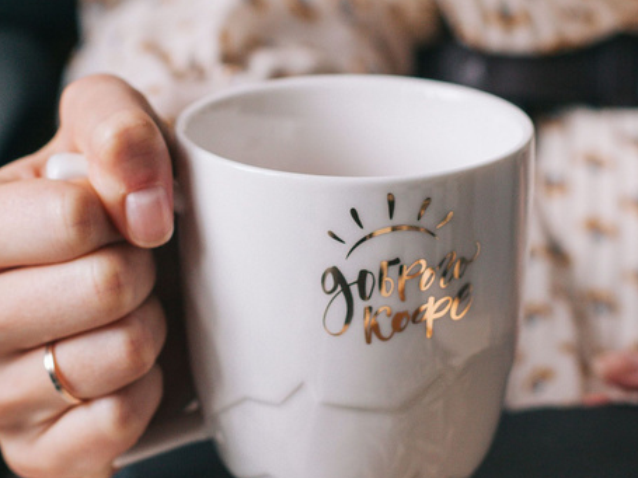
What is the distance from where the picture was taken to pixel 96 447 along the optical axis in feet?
1.35

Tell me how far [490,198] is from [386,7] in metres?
0.44

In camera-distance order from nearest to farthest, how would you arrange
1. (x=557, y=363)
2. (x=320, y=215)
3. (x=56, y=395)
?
(x=320, y=215)
(x=56, y=395)
(x=557, y=363)

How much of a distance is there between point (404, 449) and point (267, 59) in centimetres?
32

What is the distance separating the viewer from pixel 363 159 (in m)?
0.43

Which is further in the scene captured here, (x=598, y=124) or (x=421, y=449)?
(x=598, y=124)

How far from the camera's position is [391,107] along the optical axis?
42cm

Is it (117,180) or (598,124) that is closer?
(117,180)

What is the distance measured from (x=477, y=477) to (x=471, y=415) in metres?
0.06

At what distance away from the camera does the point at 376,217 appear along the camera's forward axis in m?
0.34

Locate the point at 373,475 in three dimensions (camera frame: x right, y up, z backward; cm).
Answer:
(2, -8, -39)

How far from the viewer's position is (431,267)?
1.17 feet

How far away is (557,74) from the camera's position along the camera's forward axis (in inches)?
30.4

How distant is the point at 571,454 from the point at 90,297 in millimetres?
202

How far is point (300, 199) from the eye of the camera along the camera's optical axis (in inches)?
13.4

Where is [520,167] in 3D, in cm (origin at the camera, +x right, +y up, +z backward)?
(6, 2, -37)

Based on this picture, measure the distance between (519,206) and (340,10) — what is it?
384 mm

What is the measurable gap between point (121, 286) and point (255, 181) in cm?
7

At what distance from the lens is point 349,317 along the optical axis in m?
0.36

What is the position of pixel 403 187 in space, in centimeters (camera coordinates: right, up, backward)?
(2, 2, -34)

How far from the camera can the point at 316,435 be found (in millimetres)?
383

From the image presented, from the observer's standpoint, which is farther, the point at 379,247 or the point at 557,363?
the point at 557,363

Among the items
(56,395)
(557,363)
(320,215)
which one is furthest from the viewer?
(557,363)
